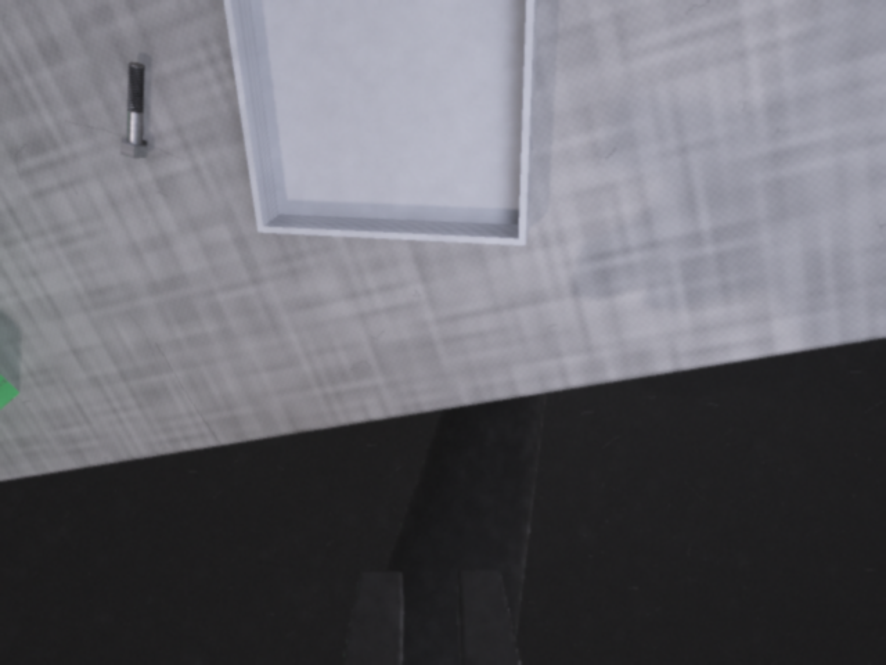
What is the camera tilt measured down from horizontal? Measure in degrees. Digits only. 60
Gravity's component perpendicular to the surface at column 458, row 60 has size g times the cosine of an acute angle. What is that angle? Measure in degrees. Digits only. 0
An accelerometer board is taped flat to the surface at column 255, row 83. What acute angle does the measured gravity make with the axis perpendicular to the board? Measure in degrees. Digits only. 89
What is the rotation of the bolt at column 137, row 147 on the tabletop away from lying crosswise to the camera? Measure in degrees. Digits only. 76
